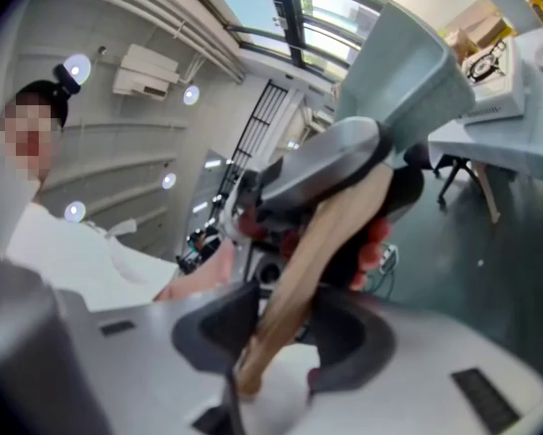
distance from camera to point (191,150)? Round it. ~19ft.
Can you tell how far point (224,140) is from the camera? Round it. ~17ft.
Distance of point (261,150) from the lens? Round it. ~16ft.
